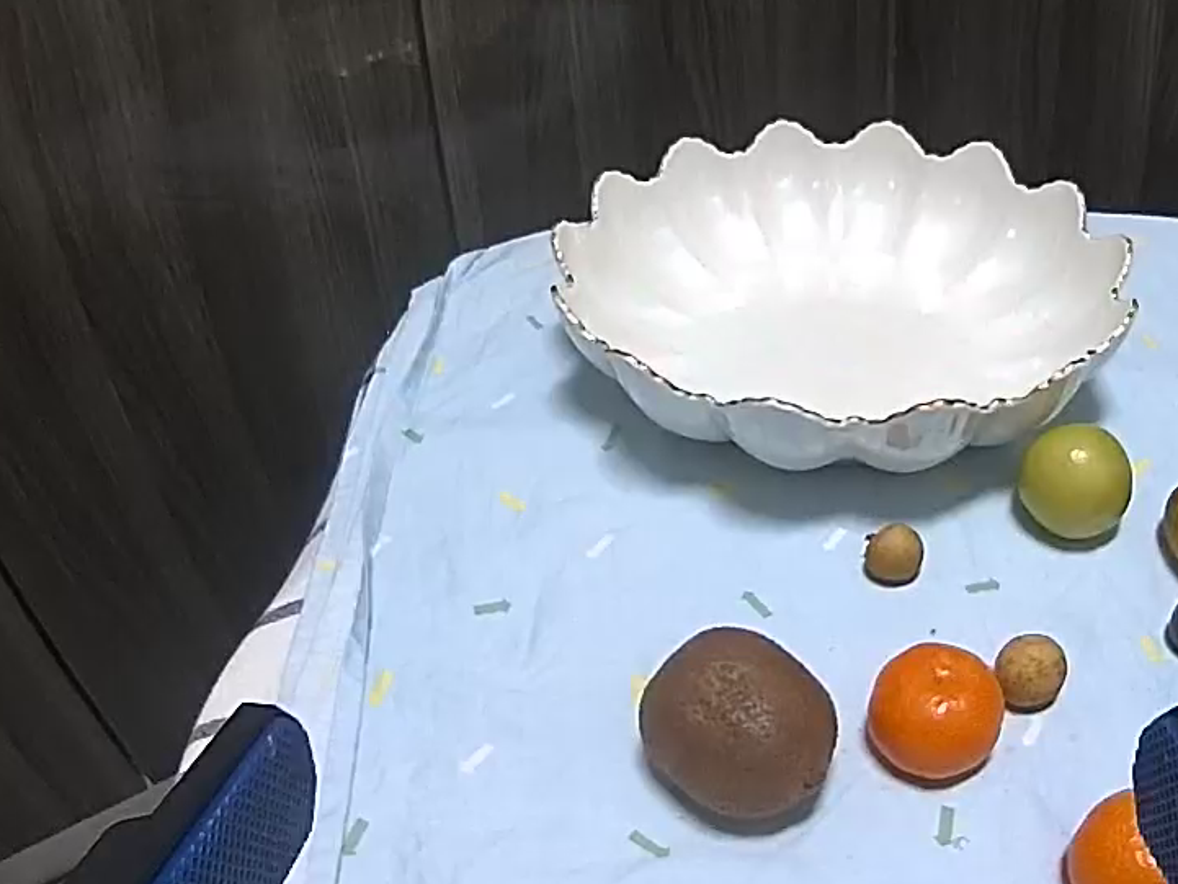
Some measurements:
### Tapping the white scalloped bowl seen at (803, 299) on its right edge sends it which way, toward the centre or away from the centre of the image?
toward the centre

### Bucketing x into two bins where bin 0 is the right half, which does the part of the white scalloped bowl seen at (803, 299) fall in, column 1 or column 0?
column 0

